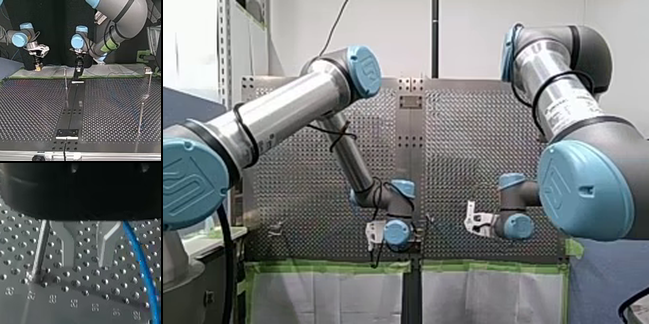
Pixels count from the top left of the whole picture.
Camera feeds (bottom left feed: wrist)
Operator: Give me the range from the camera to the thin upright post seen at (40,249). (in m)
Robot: I'd say 0.282m.
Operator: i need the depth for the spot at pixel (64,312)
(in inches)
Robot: The spot at pixel (64,312) sits about 11.2in away.
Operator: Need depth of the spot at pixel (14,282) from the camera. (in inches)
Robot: I'd estimate 11.7in.
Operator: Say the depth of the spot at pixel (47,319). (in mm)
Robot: The depth is 274mm.
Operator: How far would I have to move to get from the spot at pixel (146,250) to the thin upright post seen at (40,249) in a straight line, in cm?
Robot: I get 14.8cm.
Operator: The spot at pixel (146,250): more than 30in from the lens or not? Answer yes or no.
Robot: no
